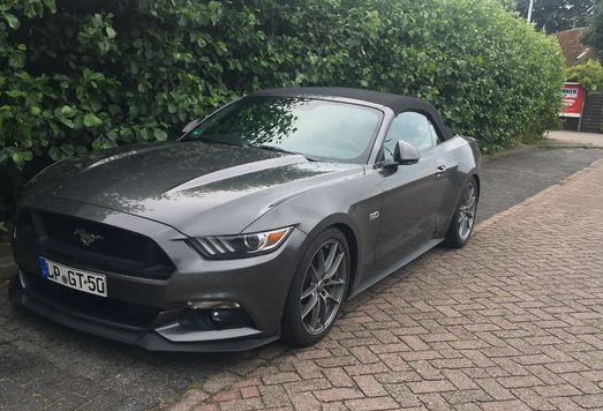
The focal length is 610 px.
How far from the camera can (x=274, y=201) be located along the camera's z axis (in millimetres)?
3268

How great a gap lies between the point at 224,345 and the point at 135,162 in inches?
53.6

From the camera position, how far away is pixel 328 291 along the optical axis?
371cm

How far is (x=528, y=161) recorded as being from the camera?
14.4 m

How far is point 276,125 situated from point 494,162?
10.2 metres

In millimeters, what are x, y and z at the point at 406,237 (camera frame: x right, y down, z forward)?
(801, 242, 4671)

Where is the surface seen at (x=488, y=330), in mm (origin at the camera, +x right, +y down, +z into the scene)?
(1241, 832, 4079)

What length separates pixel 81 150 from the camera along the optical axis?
4923 millimetres

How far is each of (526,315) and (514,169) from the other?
29.3ft

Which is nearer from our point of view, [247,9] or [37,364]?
[37,364]

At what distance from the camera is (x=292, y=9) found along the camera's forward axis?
680 cm

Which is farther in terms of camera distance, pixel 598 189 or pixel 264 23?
pixel 598 189

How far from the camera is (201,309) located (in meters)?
3.06

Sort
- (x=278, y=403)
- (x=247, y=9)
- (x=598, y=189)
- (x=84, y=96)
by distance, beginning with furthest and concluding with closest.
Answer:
(x=598, y=189) > (x=247, y=9) > (x=84, y=96) > (x=278, y=403)

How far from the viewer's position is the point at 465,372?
3447 mm

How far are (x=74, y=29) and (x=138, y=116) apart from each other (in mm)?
853

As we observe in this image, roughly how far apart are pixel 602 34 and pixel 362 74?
107ft

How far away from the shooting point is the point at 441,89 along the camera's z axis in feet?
35.0

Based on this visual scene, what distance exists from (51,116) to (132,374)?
220 centimetres

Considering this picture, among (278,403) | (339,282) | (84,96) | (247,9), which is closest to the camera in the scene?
(278,403)

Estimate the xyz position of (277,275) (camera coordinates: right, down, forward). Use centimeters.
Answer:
(-13, 36, 316)

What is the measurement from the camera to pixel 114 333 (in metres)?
3.09
